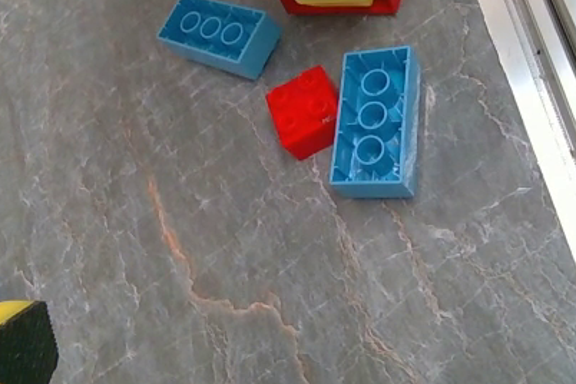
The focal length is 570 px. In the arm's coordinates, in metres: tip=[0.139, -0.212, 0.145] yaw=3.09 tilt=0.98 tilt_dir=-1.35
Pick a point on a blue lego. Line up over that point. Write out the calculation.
Blue lego: at (376, 119)
Going straight down, the gripper lands at: (470, 372)
Error right in the image ≈ -0.026 m
Error up in the image ≈ 0.103 m
Image right, in the arm's axes = (cos(yaw), sin(yaw)) = (cos(3.09), sin(3.09)) = (-0.999, 0.052)
Image up, in the arm's axes = (-sin(yaw), cos(yaw)) = (-0.052, -0.999)
Move = error right · image right + error up · image up = -0.026 · (-0.999, 0.052) + 0.103 · (-0.052, -0.999) = (0.021, -0.104) m
New position = tip + move = (0.139, -0.212) + (0.021, -0.104) = (0.160, -0.316) m
Length of the move = √(0.021² + (-0.104)²) = 0.106 m
Already lined up (within 0.02 m)? 0.106 ≥ 0.02, so no
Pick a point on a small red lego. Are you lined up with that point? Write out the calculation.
Small red lego: at (304, 111)
Going straight down, the gripper lands at: (470, 372)
Error right in the image ≈ -0.059 m
Error up in the image ≈ 0.112 m
Image right, in the arm's axes = (cos(yaw), sin(yaw)) = (cos(3.09), sin(3.09)) = (-0.999, 0.052)
Image up, in the arm's axes = (-sin(yaw), cos(yaw)) = (-0.052, -0.999)
Move = error right · image right + error up · image up = -0.059 · (-0.999, 0.052) + 0.112 · (-0.052, -0.999) = (0.053, -0.115) m
New position = tip + move = (0.139, -0.212) + (0.053, -0.115) = (0.192, -0.327) m
Length of the move = √(0.053² + (-0.115)²) = 0.127 m
Lined up (within 0.02 m)? 0.127 ≥ 0.02, so no
